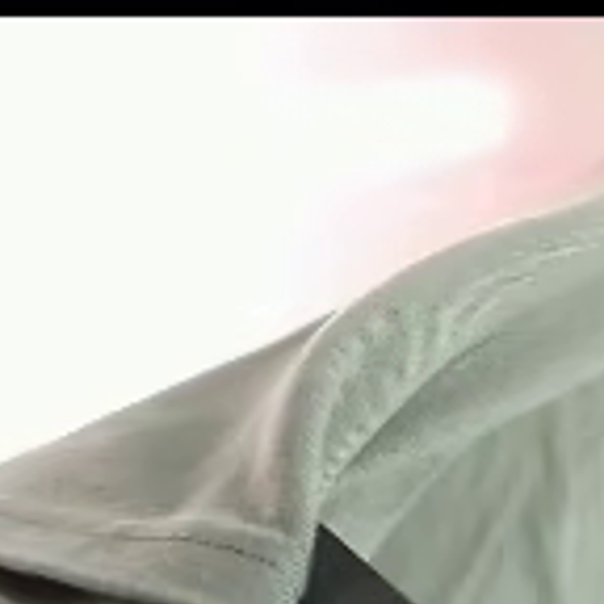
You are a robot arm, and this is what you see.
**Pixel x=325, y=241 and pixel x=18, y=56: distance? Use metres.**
0.105m

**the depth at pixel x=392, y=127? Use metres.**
0.325m

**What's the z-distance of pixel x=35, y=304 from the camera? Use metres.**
0.233m

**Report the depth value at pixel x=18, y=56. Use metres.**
0.235m

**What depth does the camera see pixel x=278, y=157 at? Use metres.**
0.292m

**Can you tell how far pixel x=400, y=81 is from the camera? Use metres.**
0.330m

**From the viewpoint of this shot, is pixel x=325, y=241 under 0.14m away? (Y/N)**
N

